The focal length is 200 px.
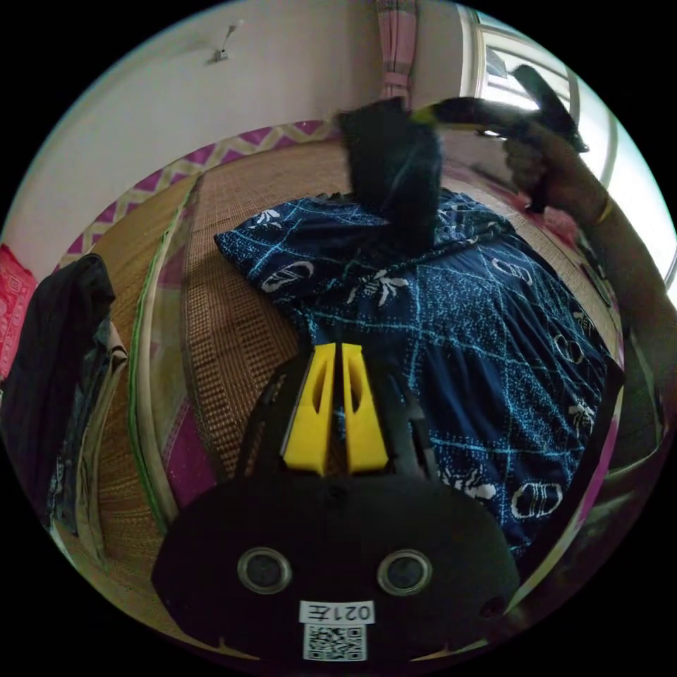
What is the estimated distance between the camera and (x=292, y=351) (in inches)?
7.72

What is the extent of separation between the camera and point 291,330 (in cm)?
20.4
